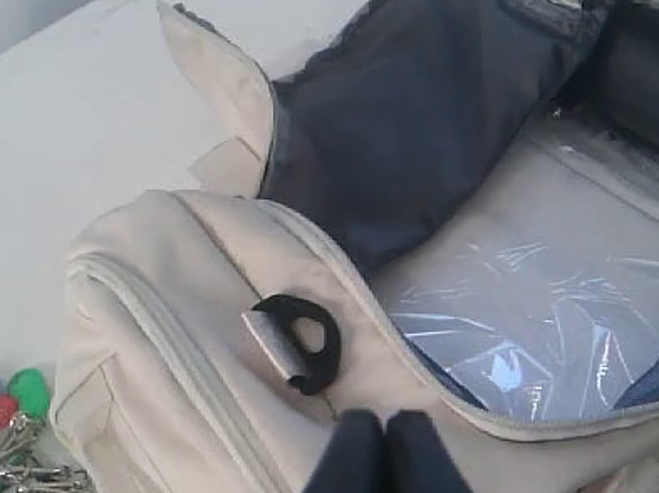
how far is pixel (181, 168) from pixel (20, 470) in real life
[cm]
Approximately 26.2cm.

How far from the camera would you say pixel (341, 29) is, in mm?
Approximately 739mm.

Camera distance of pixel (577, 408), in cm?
Approximately 43.8cm.

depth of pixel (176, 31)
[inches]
Approximately 20.3in.

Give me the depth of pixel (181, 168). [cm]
Approximately 65.9cm.

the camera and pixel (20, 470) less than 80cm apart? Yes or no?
Yes.

